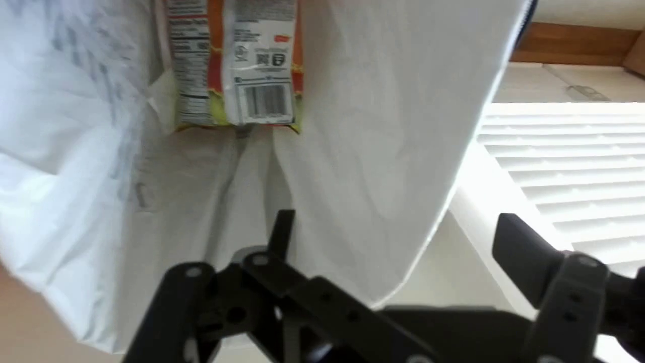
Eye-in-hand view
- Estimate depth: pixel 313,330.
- 8.6 cm
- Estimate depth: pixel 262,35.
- 28.0 cm
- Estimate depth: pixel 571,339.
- 7.5 cm
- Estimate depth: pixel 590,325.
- 8.2 cm
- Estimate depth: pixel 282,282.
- 10.2 cm
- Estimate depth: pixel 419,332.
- 8.8 cm
